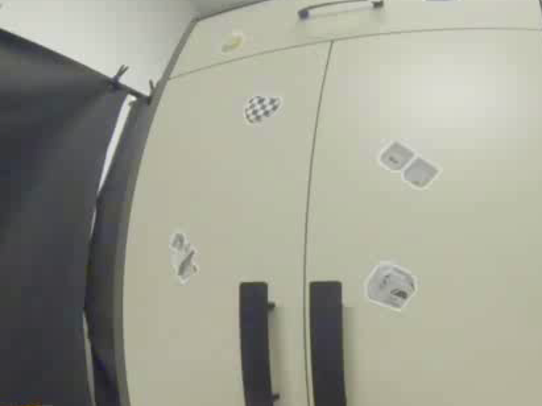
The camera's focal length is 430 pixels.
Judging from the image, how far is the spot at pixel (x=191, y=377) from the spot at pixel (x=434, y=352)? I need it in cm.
27.3
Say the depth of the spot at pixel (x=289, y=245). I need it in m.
0.431
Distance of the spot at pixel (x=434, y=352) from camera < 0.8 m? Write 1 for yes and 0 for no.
1
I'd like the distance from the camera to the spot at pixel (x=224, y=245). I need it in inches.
18.3
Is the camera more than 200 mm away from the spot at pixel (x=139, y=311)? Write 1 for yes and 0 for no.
1
